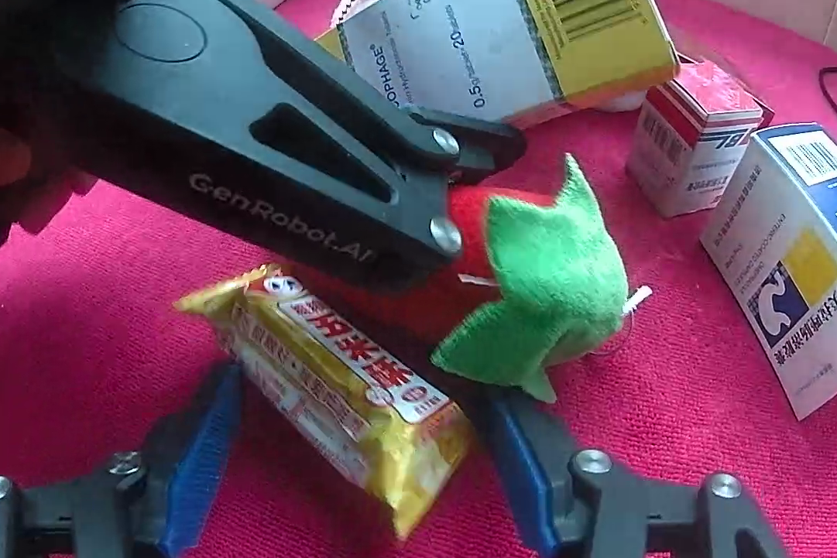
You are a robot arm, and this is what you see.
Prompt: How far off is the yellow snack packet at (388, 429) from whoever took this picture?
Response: The yellow snack packet at (388, 429) sits about 88 millimetres away.

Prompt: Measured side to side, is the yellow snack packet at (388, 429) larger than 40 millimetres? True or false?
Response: false

